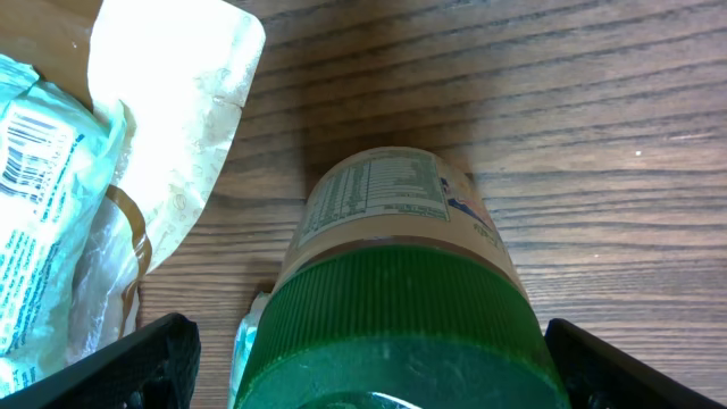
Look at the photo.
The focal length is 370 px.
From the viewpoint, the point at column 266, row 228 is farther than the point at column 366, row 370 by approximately 8.7cm.
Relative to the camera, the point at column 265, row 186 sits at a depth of 13.9cm.
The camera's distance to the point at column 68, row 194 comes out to 10.8cm.
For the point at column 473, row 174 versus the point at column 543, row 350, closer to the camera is the point at column 543, row 350.
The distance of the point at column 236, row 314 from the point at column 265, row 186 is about 7.1cm.
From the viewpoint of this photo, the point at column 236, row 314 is 17.3cm away.
